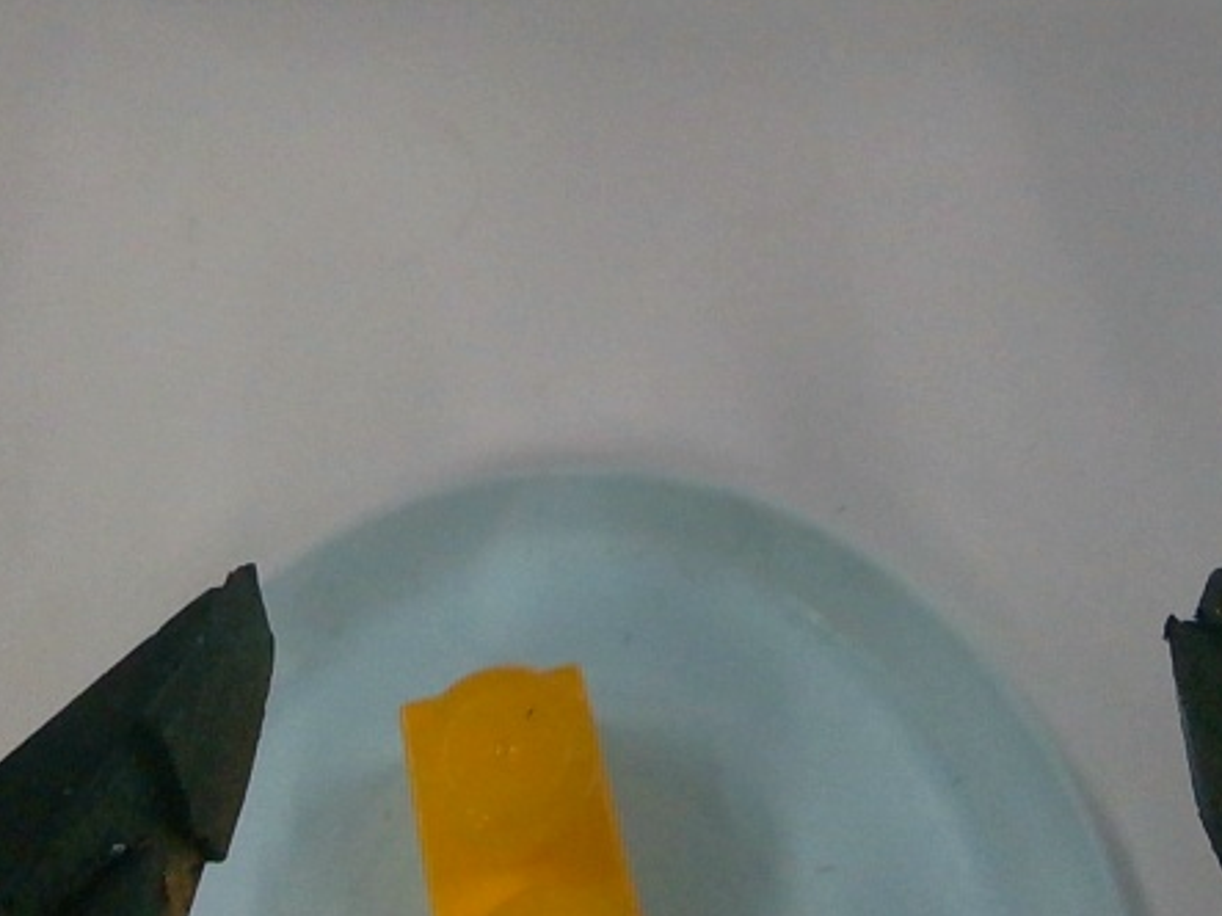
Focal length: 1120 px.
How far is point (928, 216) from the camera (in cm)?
29.9
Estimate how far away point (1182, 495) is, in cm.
25.8
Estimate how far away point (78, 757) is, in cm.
7.6
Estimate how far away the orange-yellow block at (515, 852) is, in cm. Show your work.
Real size ≈ 2.8 cm
Endpoints: (426, 870), (619, 833)
Size in the image = √((619 − 426)² + (870 − 833)²) = 197 px
Distance from the camera = focal length × real size ÷ size in the image = 1120 × 2.8 ÷ 197 = 15.9 cm
